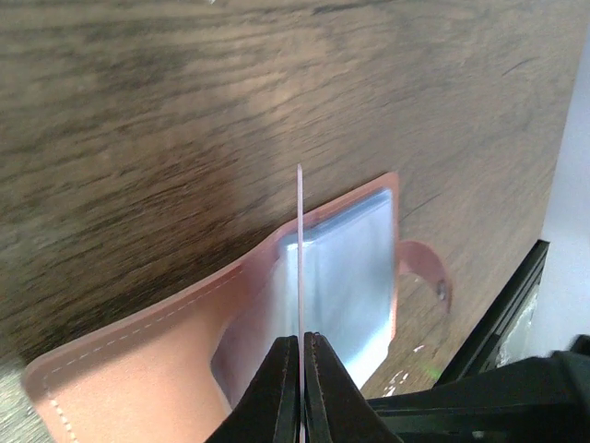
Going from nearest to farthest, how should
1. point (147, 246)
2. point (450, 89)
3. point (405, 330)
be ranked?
point (147, 246) → point (450, 89) → point (405, 330)

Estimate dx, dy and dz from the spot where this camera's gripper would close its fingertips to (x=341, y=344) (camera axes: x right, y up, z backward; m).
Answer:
(0.019, -0.019, -0.067)

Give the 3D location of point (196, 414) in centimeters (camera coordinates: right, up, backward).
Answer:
(-3.1, -5.7, -10.8)

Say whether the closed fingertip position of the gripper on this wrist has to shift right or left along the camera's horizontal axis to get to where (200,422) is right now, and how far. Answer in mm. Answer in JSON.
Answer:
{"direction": "left", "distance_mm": 31}

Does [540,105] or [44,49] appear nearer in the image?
[44,49]

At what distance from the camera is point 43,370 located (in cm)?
7.5

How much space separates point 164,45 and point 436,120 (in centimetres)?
15.4

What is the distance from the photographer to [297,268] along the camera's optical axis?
13.1cm

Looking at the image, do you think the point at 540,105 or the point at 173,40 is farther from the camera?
the point at 540,105

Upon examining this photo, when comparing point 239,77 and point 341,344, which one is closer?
point 239,77

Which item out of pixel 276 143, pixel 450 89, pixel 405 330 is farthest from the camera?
pixel 405 330

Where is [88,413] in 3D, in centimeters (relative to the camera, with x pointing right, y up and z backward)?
(-4.9, -4.4, -8.4)

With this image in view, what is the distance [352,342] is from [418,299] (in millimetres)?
94

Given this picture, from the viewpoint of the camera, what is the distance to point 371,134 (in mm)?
157

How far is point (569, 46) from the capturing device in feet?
1.155

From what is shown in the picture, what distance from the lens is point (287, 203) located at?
0.132 meters

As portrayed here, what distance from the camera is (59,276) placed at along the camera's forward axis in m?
0.084

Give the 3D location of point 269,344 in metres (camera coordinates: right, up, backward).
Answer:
(-0.011, -0.044, -0.131)

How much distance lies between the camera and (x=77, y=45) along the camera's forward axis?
0.075 metres

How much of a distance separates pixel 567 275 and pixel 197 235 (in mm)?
640

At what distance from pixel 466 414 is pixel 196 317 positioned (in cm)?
9.4

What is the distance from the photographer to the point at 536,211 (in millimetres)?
449

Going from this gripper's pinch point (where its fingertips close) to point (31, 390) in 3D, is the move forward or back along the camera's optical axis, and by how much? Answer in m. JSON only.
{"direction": "back", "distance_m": 0.021}

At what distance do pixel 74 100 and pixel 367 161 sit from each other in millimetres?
115

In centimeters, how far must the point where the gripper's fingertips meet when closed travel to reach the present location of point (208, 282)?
3.3

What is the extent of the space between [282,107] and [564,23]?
344 mm

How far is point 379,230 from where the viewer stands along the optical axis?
0.161 metres
